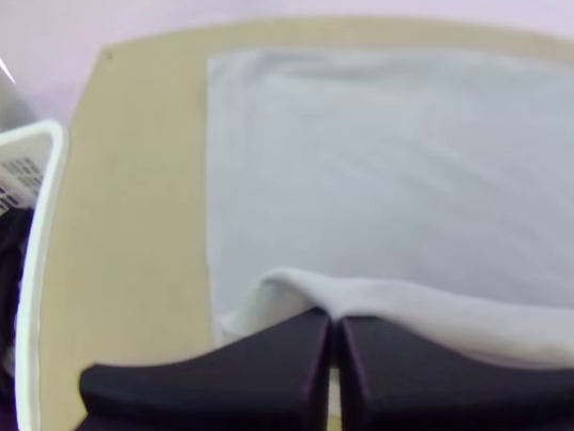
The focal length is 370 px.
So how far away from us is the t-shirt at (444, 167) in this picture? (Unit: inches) approximately 11.9in
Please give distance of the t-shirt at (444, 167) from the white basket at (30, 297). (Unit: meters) approximately 0.405m
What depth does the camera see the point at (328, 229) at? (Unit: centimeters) approximately 29.1cm
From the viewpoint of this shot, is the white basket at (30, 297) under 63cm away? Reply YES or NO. YES
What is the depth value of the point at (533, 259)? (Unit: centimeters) approximately 25.9cm
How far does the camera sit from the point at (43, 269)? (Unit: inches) approximately 12.1in
